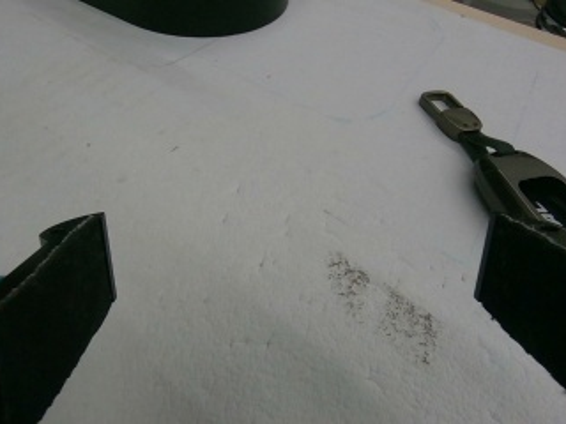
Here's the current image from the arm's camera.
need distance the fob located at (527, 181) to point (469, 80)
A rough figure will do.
~5 inches
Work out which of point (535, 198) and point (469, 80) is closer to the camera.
It looks like point (535, 198) is nearer.
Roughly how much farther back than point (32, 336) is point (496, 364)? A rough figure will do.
Just about 3 inches.
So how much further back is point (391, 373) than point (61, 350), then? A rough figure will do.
3 inches.
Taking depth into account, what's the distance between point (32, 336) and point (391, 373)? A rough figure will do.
My estimate is 5 inches.
